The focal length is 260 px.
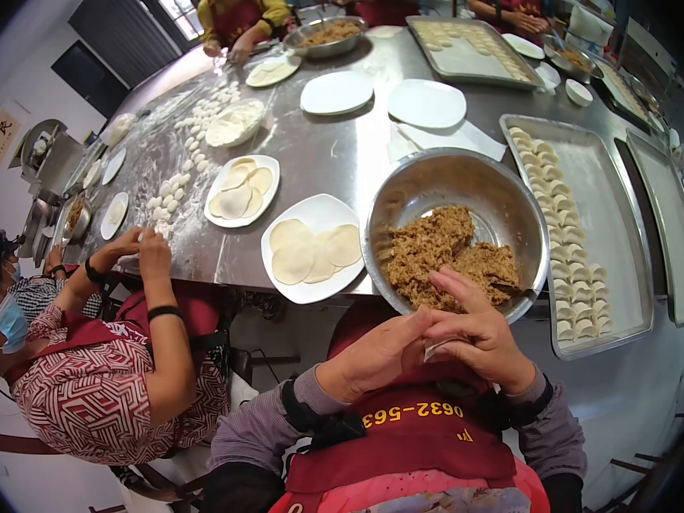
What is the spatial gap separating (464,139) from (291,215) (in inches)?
15.35

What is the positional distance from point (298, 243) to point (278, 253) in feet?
0.13

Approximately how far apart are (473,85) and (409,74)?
0.18 m

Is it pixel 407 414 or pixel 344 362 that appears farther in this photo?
pixel 407 414

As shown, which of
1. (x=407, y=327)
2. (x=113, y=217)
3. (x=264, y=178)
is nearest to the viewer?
(x=407, y=327)

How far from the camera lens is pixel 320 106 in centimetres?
55.6

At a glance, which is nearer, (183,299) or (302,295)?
(302,295)

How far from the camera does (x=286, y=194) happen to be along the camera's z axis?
1.688ft

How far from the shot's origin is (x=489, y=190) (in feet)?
1.29

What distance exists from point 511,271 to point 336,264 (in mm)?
283

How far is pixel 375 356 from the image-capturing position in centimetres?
23.1

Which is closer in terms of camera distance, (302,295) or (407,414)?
(407,414)

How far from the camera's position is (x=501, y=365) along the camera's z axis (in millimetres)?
214

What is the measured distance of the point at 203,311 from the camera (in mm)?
519

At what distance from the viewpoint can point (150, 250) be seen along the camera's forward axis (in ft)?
1.36

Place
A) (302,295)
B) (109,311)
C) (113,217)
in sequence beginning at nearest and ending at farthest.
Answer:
(302,295), (113,217), (109,311)

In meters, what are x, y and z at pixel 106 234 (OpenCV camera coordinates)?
(-0.780, -0.082, 0.605)

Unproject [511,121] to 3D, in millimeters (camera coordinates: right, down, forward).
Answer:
(367, -291, 418)

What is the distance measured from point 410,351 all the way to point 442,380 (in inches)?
5.47

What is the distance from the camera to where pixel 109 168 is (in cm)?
74.3

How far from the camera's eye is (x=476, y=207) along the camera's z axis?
1.352ft

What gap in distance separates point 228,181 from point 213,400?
488 mm

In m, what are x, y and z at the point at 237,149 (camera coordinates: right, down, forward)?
(-0.261, -0.273, 0.588)
